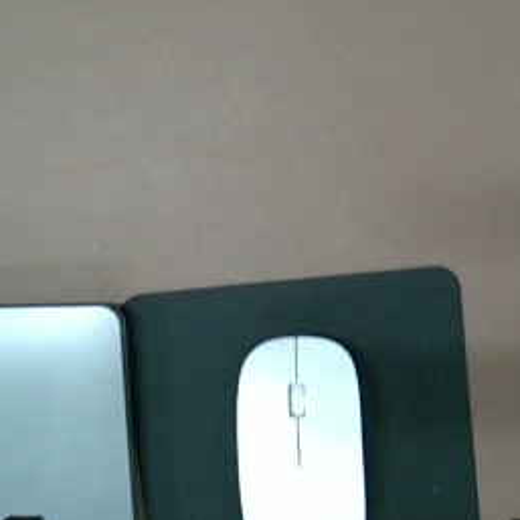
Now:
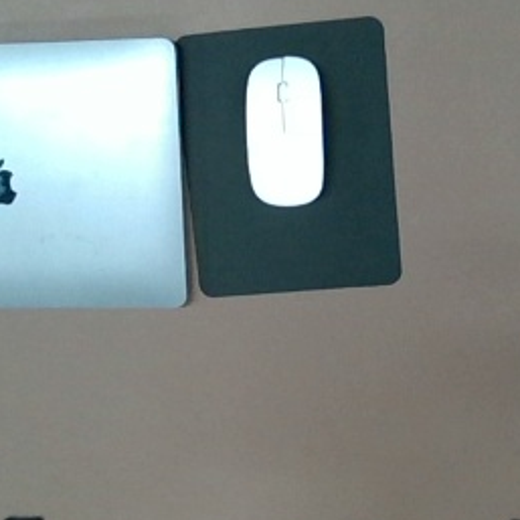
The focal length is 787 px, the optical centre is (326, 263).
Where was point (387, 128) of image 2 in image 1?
[468, 443]
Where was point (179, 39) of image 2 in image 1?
[128, 301]
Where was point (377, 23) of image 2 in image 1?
[448, 276]
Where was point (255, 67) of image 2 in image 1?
[253, 352]
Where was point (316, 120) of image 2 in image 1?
[353, 441]
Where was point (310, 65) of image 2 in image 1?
[341, 352]
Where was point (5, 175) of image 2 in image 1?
out of view
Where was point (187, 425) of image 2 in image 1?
out of view
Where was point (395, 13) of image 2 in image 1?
[479, 261]
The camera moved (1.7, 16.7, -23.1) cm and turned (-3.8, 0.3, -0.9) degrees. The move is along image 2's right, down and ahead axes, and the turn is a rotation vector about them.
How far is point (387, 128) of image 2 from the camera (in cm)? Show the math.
In image 1: (468, 443)
Lens distortion: small
Corrected for the turn = (468, 443) rotated by (3.8, -0.3, 0.9) degrees = (460, 391)
Parallax in y = 391 - 128 = 263 px
Pixels from centre = 391 - 263 = 128 px
Depth = (focal length * move down - pixels from centre * move ahead) / parallax = (787 * 16.7 - 128 * (-23.1)) / 263 = (13142.9 - (-2956.8)) / 263 = 16099.7 / 263 = 61.2 cm
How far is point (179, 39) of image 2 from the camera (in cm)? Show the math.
In image 1: (128, 301)
Lens distortion: small
Corrected for the turn = (128, 301) rotated by (3.8, -0.3, 0.9) degrees = (124, 246)
Parallax in y = 246 - 39 = 207 px
Pixels from centre = 246 - 263 = -17 px
Depth = (focal length * move down - pixels from centre * move ahead) / parallax = (787 * 16.7 - (-17) * (-23.1)) / 207 = (13142.9 - 392.7) / 207 = 12750.2 / 207 = 61.6 cm
